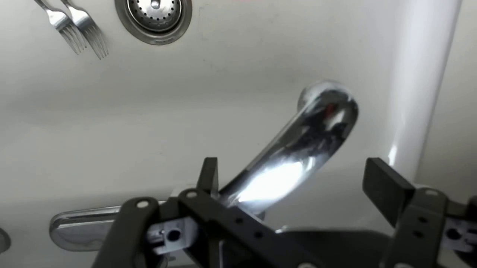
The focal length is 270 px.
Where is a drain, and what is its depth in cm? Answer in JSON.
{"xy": [154, 19], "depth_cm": 42.9}
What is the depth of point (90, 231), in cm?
33.5
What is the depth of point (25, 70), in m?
0.430
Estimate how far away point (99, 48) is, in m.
0.432
